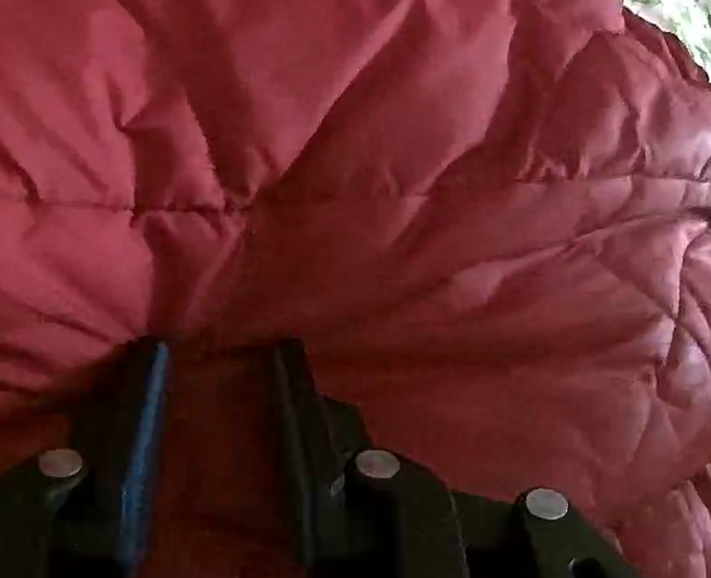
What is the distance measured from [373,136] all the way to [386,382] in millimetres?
55

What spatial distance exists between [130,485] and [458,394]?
3.10 inches

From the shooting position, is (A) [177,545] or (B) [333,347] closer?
(A) [177,545]

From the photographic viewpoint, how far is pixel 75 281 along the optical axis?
0.320 feet

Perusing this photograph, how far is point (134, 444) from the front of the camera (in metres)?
0.081

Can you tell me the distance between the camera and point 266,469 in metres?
0.105

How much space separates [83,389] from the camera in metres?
0.100

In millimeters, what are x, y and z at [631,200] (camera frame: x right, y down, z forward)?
(87, -24, 158)

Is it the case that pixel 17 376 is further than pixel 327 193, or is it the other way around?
pixel 327 193

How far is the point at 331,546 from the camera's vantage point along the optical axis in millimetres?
74

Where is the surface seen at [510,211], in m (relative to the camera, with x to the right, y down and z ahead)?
(0.040, -0.018, 0.138)

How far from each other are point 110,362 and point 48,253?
2.5cm

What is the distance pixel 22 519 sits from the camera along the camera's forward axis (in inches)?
2.39

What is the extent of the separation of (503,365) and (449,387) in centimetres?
1.6

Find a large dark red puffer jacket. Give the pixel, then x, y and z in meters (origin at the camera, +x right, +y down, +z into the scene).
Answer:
[228, 126], at (-0.026, -0.034, 0.111)

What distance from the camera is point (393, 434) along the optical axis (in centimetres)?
12.0

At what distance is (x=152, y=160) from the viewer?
0.107m

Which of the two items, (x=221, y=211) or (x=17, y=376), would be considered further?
(x=221, y=211)
